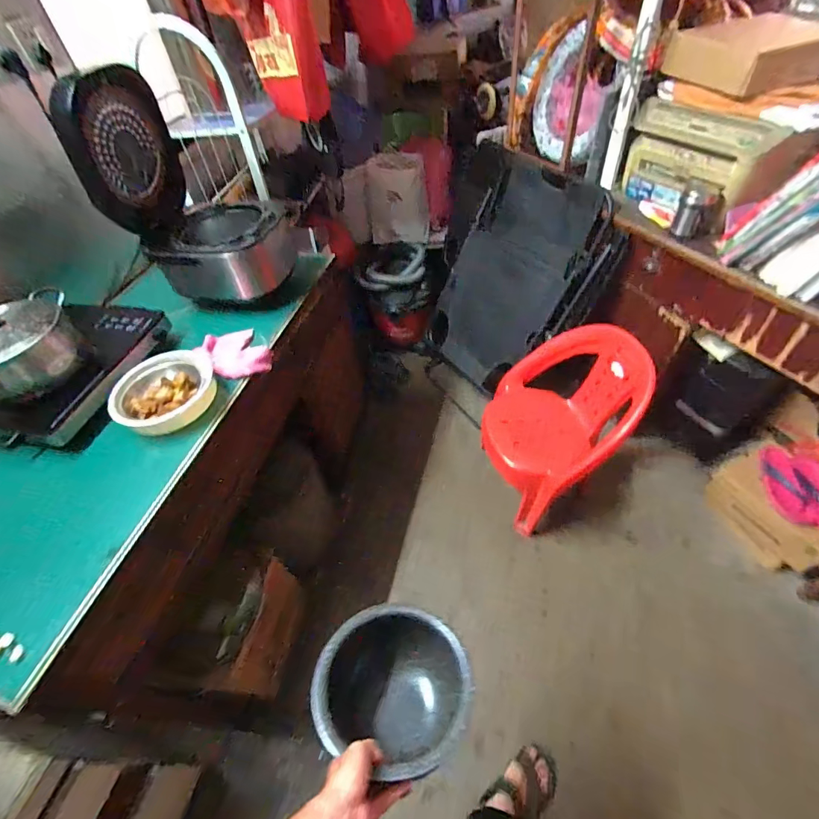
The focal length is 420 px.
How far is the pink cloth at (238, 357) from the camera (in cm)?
100.6
